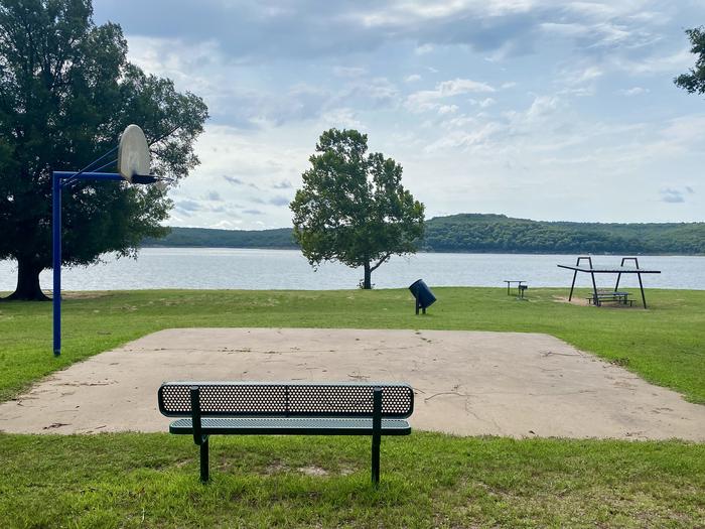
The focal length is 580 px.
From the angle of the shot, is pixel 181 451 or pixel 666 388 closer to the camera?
pixel 181 451

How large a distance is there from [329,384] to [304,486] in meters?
0.64

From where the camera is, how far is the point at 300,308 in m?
19.9

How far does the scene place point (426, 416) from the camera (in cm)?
536

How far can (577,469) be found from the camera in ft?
13.0

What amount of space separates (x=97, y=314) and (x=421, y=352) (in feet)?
39.9

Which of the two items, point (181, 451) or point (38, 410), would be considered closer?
point (181, 451)

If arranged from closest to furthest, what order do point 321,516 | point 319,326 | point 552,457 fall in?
point 321,516 < point 552,457 < point 319,326

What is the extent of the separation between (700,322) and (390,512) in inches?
584

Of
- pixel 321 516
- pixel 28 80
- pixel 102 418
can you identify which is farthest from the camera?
pixel 28 80

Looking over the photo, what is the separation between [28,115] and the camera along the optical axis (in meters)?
23.2

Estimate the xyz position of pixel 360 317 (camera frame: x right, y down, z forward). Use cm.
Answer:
(20, 140, 1519)

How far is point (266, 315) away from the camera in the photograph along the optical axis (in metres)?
16.0

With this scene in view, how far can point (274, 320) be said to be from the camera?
14070 millimetres

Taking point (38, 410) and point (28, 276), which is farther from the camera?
point (28, 276)

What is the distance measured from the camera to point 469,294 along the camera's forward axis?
2509 centimetres

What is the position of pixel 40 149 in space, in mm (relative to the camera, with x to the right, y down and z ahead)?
(-12258, -4515, 22828)

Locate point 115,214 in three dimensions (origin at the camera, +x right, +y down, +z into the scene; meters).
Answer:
(-10.14, -2.15, 24.81)

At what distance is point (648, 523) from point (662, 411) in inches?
112

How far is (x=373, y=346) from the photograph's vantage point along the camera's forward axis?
9.39 metres

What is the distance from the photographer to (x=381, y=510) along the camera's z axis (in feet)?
10.6

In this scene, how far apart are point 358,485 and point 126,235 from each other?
2562 cm

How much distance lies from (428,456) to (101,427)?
9.03 feet
